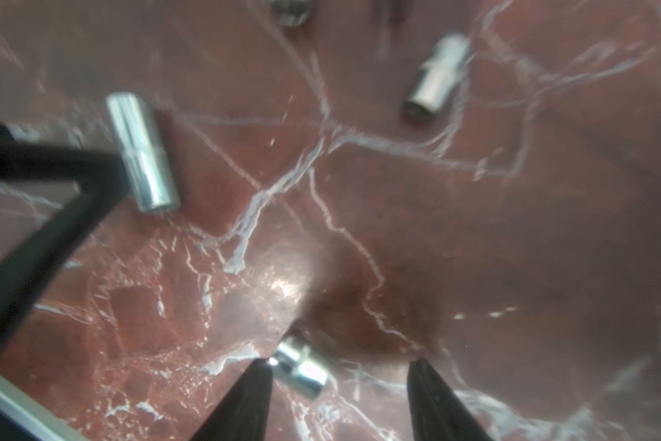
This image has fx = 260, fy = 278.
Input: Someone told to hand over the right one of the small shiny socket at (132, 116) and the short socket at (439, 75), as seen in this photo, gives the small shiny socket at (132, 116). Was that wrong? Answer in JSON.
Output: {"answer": "yes"}
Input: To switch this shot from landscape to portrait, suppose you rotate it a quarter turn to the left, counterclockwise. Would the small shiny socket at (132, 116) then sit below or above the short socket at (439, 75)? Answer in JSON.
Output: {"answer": "below"}
